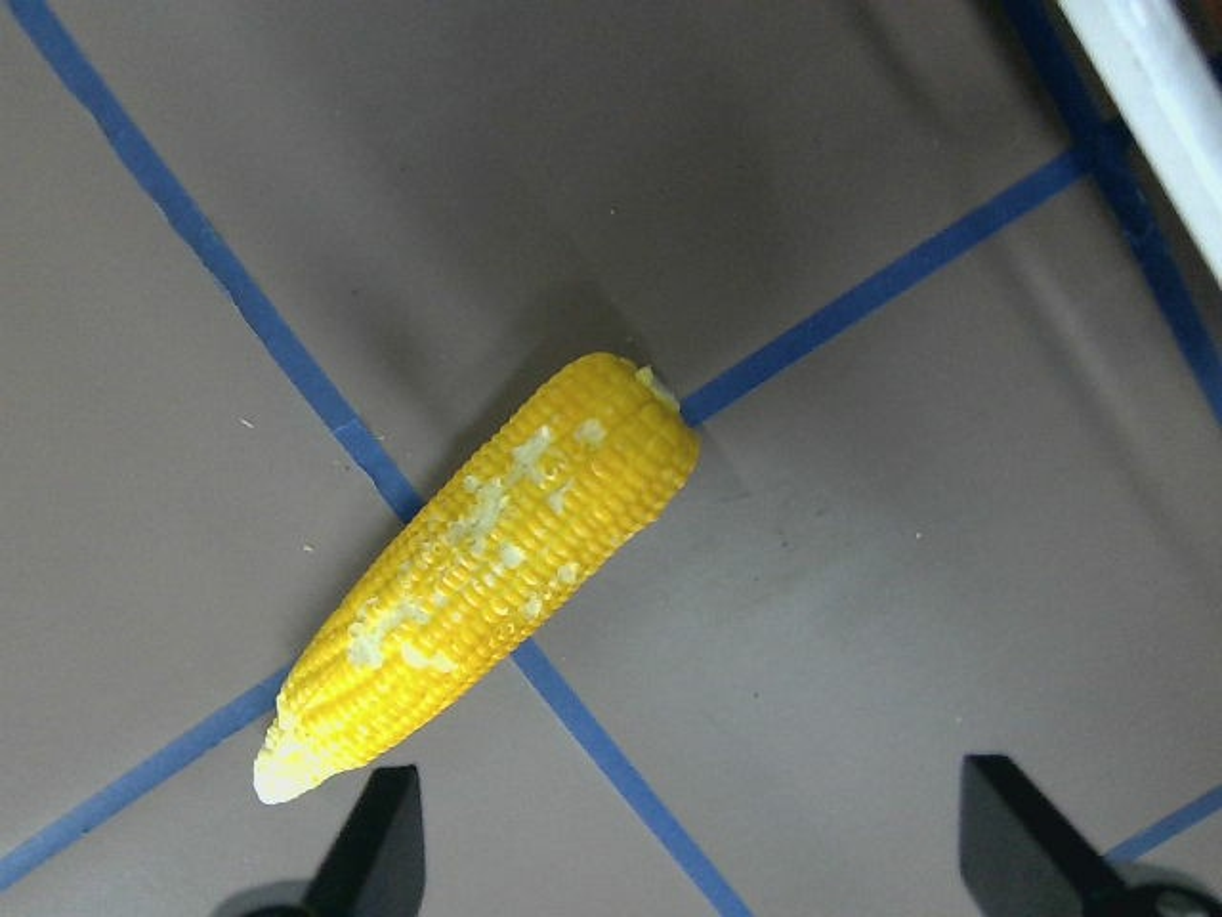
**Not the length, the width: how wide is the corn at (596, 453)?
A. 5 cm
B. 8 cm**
A

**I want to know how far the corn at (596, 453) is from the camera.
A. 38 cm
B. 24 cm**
B

